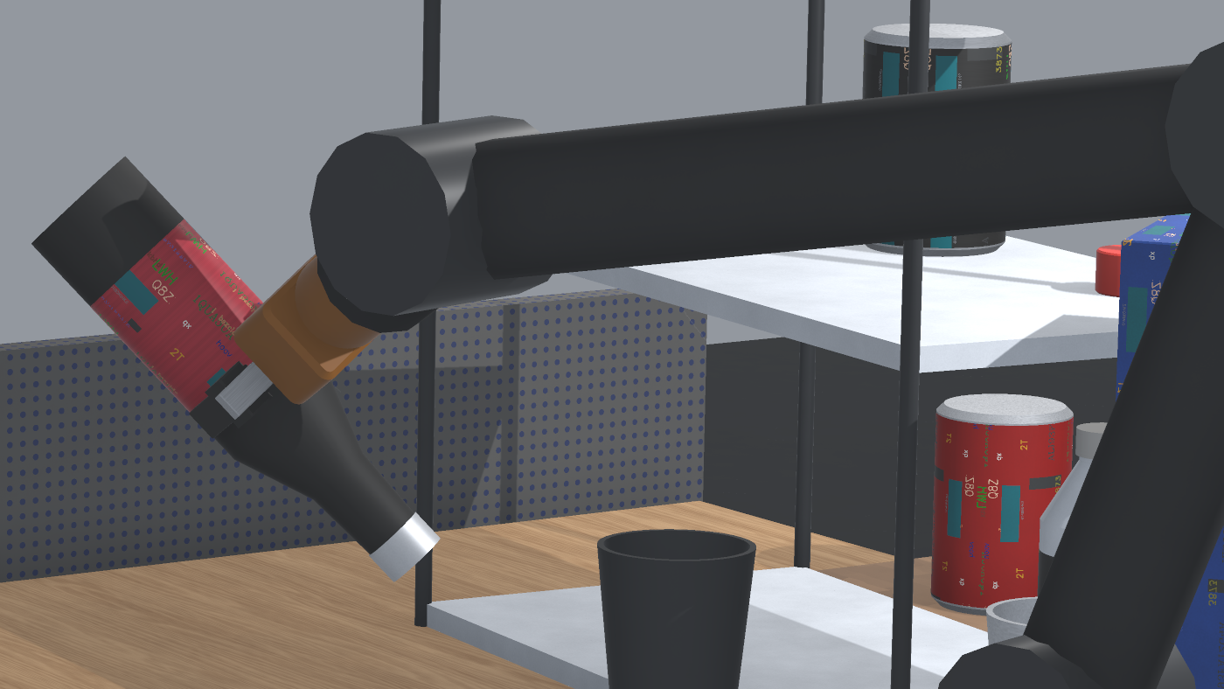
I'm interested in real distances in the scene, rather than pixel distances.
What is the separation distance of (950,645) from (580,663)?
0.199 m

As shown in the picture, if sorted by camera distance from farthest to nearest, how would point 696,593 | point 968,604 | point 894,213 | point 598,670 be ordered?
point 968,604, point 598,670, point 696,593, point 894,213

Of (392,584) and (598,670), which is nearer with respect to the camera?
(598,670)

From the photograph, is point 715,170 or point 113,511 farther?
point 113,511

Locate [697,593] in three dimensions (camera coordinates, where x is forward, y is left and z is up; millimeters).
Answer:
(2638, -40, -115)

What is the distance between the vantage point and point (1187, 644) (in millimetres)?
2460

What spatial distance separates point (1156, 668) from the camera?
2.361m

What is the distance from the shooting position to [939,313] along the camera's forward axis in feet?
8.740

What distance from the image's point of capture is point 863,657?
9.491ft

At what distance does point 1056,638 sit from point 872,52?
1.831 feet

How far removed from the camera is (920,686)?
9.280 ft

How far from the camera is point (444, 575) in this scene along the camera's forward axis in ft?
10.277

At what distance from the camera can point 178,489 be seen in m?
3.164

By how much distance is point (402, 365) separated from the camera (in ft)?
10.627

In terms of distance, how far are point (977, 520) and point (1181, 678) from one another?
653 mm

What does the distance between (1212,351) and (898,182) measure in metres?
0.149

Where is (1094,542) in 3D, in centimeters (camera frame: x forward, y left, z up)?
(233.7, -19.8, -8.1)

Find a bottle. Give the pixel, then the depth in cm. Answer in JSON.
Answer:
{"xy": [197, 345], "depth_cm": 262.6}
